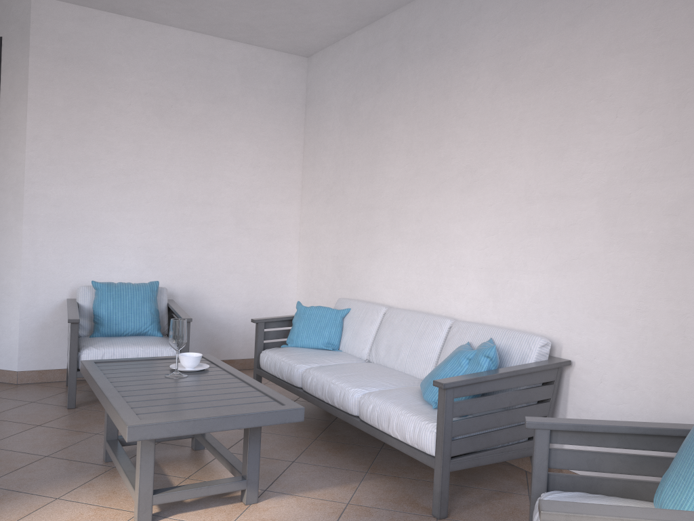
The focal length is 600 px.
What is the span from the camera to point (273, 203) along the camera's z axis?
18.1 feet

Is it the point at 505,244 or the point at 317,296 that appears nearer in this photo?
the point at 505,244

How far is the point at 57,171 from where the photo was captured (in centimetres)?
459

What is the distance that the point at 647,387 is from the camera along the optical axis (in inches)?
104

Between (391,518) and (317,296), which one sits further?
(317,296)

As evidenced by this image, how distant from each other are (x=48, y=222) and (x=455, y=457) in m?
3.55

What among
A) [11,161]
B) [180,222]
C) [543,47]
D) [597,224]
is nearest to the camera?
[597,224]

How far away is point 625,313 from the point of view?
2751 millimetres

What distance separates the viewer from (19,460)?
3.01 m

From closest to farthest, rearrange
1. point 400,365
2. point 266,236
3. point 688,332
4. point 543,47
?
point 688,332, point 543,47, point 400,365, point 266,236

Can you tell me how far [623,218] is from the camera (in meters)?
2.78

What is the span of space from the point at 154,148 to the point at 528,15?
3.09m

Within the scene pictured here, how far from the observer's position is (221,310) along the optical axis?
5.30m

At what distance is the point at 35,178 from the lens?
178 inches

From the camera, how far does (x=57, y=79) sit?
4562 mm

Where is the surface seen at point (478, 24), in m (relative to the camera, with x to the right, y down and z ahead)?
(0.80, -1.43, 3.65)

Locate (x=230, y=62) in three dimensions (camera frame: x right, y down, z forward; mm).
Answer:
(-1014, -1729, 5243)

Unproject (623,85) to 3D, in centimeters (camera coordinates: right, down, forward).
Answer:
(129, -81, 279)

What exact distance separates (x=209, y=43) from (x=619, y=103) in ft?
11.7

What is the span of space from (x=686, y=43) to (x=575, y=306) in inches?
49.8

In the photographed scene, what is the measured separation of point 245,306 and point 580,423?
12.5 feet

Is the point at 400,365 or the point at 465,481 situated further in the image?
the point at 400,365

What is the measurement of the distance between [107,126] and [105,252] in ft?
3.26
